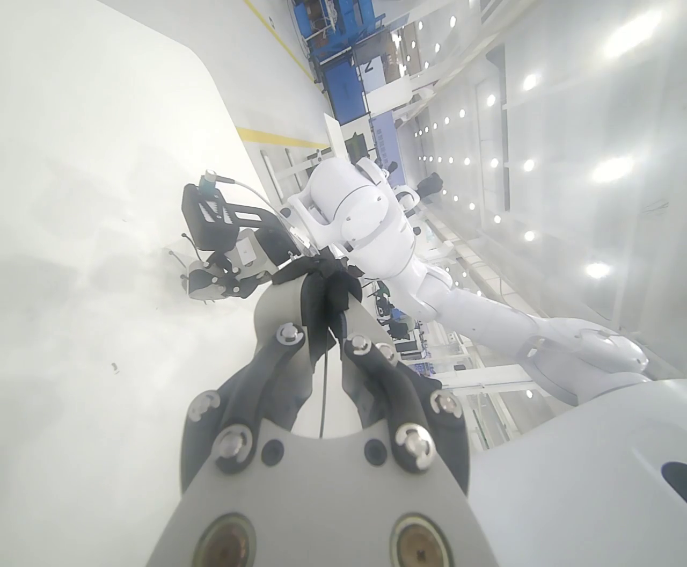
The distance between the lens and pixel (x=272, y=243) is 30.1 centimetres.
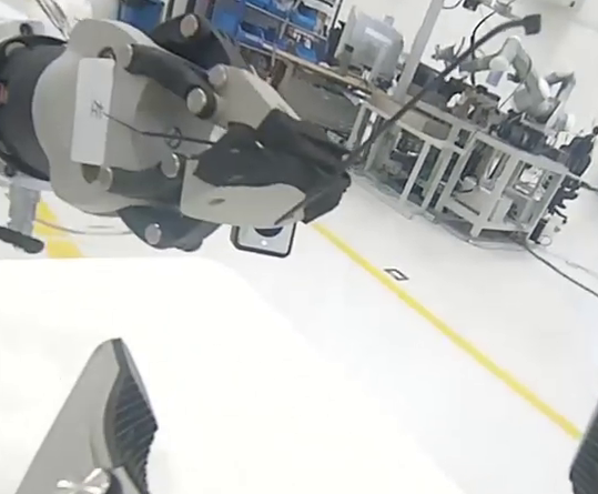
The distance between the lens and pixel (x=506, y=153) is 392.4 centimetres.
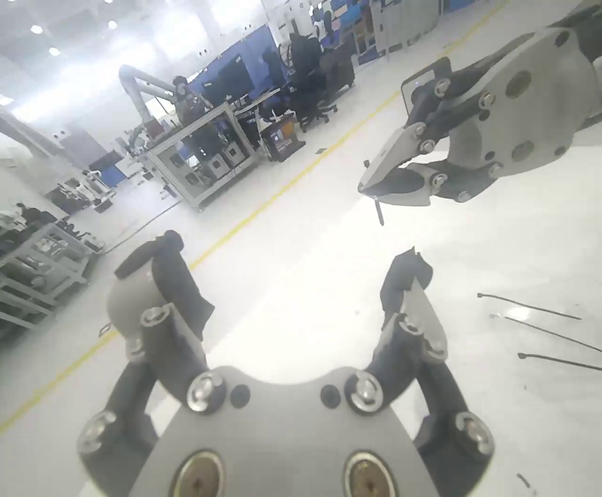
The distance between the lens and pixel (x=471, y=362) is 24.3 centimetres.
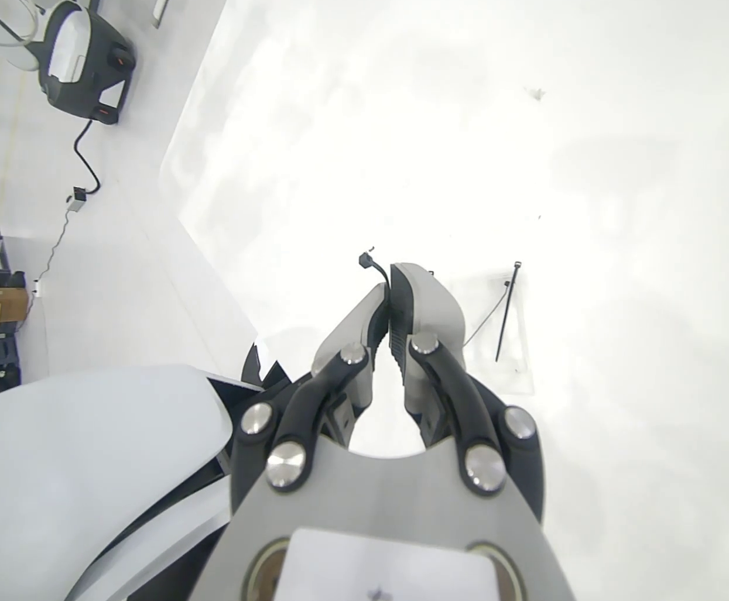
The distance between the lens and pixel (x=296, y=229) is 34.5 centimetres.
